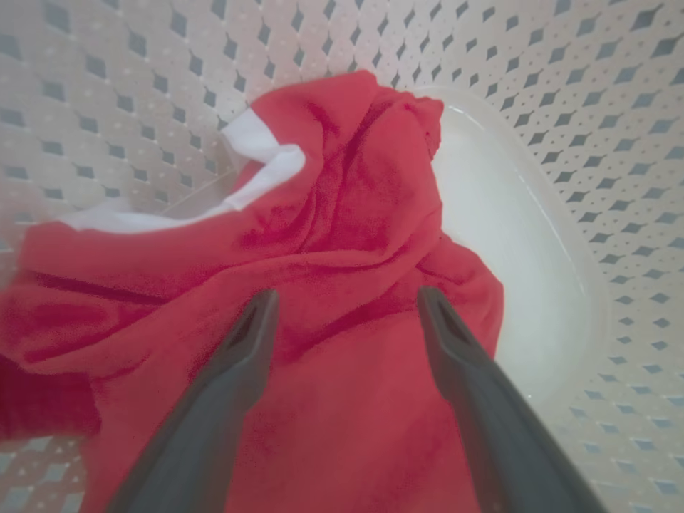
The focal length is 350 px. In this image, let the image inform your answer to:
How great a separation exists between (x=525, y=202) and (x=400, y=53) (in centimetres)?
10.4

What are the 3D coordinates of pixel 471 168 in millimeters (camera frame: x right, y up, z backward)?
(74, 50, -197)

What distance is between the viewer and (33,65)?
0.094 m

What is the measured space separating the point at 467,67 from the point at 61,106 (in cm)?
16.9

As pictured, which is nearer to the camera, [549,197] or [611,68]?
[611,68]

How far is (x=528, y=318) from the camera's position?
18.7cm

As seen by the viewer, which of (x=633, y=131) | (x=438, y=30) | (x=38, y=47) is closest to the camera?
(x=38, y=47)

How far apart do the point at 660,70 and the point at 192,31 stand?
165 millimetres

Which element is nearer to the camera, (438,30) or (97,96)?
(97,96)

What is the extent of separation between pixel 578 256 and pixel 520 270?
1.17 inches

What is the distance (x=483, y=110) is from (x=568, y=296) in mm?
111

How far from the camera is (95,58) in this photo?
0.340 ft

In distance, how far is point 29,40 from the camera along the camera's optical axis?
89mm

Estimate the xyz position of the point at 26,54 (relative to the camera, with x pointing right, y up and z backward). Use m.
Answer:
(-0.082, 0.053, -0.091)

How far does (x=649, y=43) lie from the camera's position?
0.117 meters

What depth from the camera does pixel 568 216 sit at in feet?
0.589

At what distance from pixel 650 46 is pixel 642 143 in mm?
34

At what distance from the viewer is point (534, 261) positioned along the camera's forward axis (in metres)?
0.191

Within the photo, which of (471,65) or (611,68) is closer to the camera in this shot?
(611,68)

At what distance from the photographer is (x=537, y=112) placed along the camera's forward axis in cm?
16.6

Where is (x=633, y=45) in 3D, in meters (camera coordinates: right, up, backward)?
(0.107, 0.078, -0.121)

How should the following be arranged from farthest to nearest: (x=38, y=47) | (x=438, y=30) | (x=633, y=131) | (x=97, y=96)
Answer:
(x=438, y=30) → (x=633, y=131) → (x=97, y=96) → (x=38, y=47)

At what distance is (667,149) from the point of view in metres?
0.123
